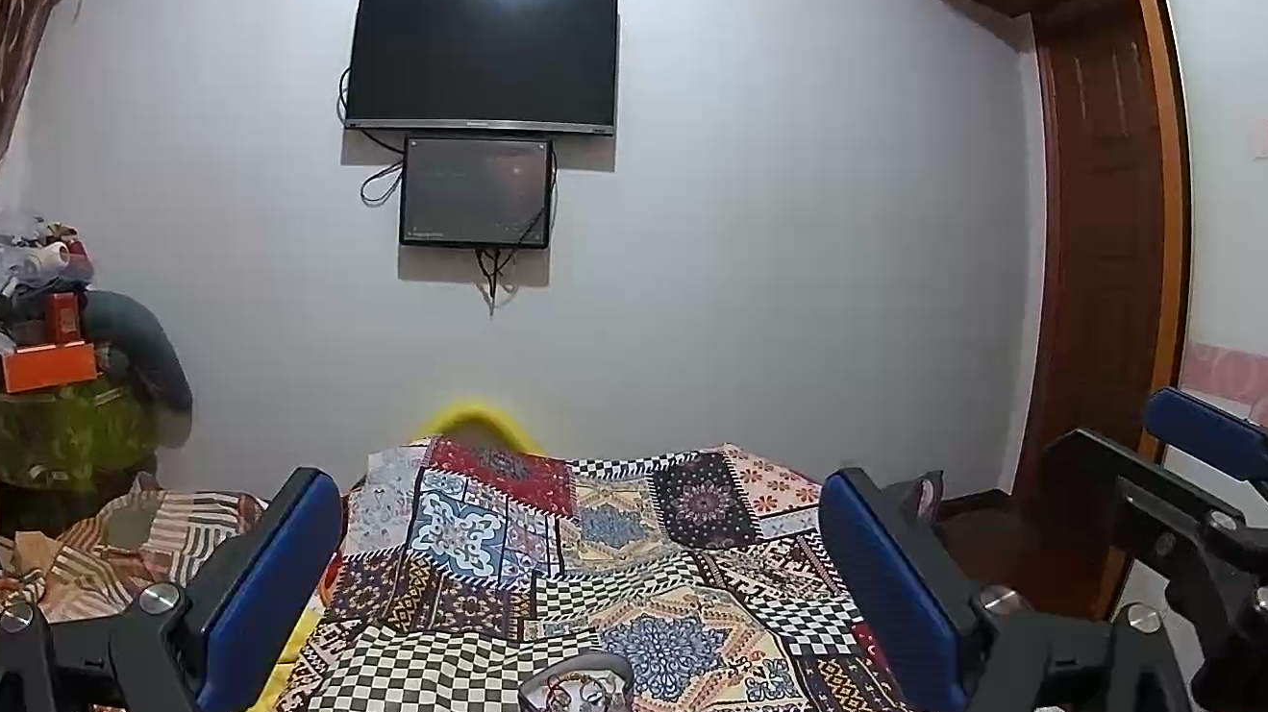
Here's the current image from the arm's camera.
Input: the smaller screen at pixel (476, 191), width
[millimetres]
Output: 408 millimetres
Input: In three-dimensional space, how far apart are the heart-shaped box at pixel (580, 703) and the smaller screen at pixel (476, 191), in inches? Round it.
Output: 51 inches
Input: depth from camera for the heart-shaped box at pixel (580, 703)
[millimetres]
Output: 412 millimetres
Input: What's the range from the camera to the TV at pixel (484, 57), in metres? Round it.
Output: 1.47 metres
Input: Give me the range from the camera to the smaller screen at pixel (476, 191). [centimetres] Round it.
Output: 151 centimetres
